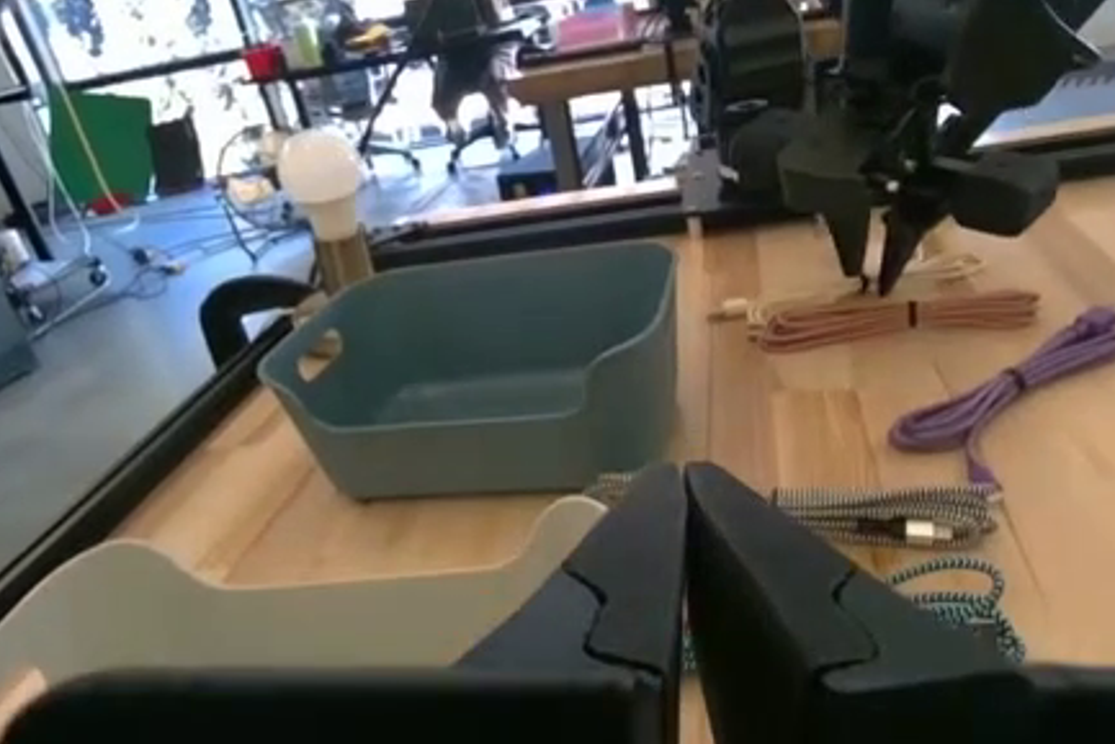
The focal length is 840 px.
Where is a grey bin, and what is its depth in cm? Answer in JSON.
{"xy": [495, 387], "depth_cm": 52.2}
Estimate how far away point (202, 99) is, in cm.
447.5
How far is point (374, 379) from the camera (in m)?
0.513
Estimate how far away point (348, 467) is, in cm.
41.7
